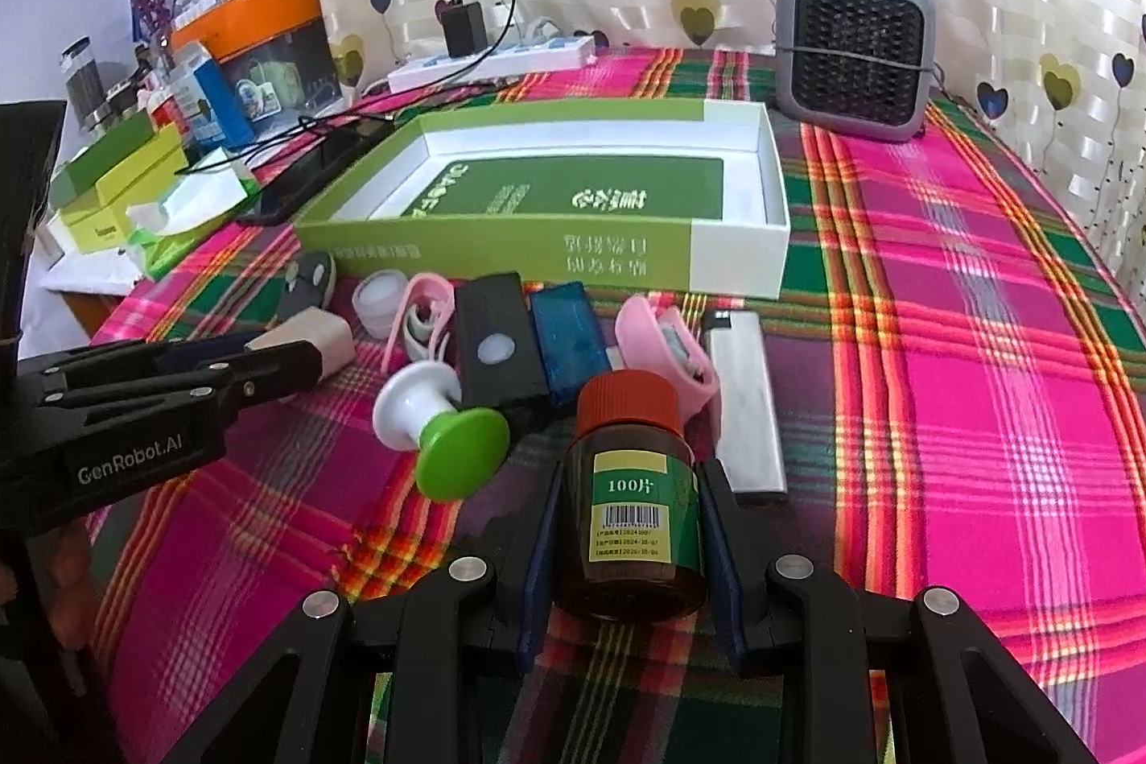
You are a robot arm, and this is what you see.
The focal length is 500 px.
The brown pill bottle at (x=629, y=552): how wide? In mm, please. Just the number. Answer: 28
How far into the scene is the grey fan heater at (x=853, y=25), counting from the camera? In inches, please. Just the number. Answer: 10.1
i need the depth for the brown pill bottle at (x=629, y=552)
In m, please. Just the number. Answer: 0.085
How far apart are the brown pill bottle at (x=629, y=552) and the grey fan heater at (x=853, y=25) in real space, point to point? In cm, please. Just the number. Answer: 34.5
